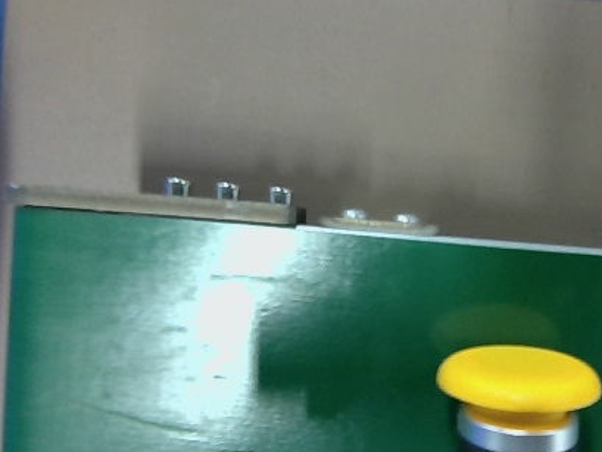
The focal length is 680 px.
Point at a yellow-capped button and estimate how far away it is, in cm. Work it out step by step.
Position in the image: (510, 385)
Edge pixels: (437, 381), (601, 392)
Apparent span = √((601 − 437)² + (392 − 381)²) = 164 px
True span ≈ 4.3 cm
Distance = focal length × true span / apparent span = 680 × 4.3 / 164 = 17.8 cm
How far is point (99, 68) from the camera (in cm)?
25.0
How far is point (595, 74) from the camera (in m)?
0.25
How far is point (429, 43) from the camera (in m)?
0.25
